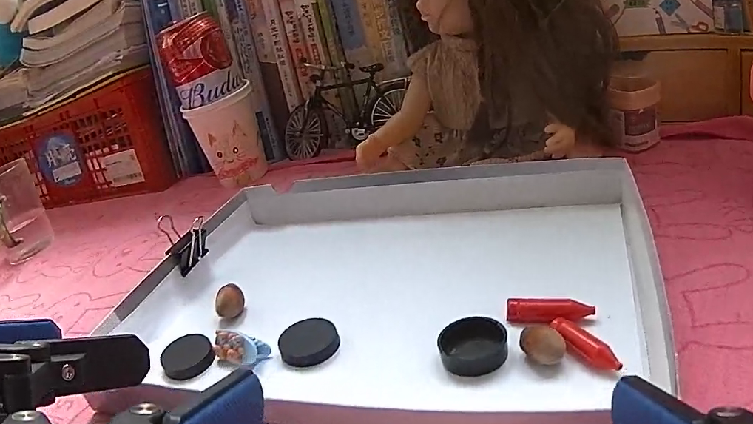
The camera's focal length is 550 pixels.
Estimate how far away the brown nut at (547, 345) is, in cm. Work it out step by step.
Real size ≈ 2.1 cm
Endpoints: (519, 345), (565, 345)
Size in pixels = 565 − 519 = 46 px
Distance from the camera = focal length × real size ÷ size in pixels = 550 × 2.1 ÷ 46 = 25.1 cm
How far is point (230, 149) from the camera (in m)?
0.528
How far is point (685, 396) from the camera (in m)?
0.219
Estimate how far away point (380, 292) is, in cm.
33.0
